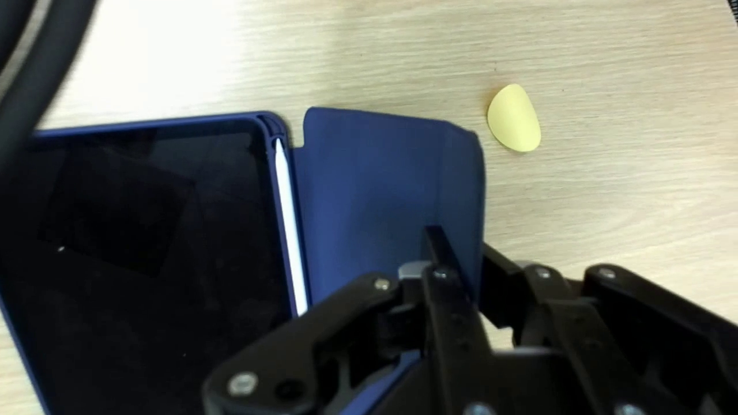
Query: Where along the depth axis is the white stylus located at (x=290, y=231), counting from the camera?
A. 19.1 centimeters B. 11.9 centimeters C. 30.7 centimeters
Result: C.
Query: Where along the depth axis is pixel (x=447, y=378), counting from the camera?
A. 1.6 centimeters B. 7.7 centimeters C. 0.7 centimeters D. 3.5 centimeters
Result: B.
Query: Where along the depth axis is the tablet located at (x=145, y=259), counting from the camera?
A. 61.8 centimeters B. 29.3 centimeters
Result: B.
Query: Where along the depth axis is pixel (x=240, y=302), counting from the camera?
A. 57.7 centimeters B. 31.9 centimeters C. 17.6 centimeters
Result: B.
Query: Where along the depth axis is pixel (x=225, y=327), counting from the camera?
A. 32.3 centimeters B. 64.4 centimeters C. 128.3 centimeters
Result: A.
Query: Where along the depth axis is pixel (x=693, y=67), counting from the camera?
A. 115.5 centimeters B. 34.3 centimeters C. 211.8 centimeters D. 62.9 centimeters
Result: B.
